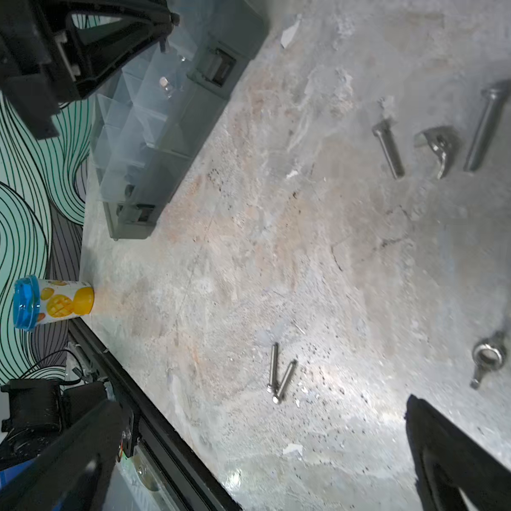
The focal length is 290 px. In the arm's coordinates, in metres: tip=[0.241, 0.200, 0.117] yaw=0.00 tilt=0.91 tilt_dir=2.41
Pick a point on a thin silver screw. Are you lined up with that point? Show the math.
Thin silver screw: pixel (272, 363)
Where the gripper would land, going straight down: (385, 355)
Gap right in the picture ≈ -0.090 m
Gap up in the picture ≈ -0.020 m
Picture right, in the arm's axes = (cos(yaw), sin(yaw)) = (cos(0.00), sin(0.00)) = (1.000, 0.000)
Picture up, in the arm's axes = (-sin(yaw), cos(yaw)) = (0.000, 1.000)
Move = gap right * picture right + gap up * picture up = -0.090 * (1.000, 0.000) + (-0.020) * (0.000, 1.000) = (-0.090, -0.020) m
New position = tip + move = (0.241, 0.200) + (-0.090, -0.020) = (0.151, 0.180) m
Distance to move = sqrt((-0.090)^2 + (-0.020)^2) = 0.092 m
Lined up (within 0.02 m)? 0.092 >= 0.02, so no
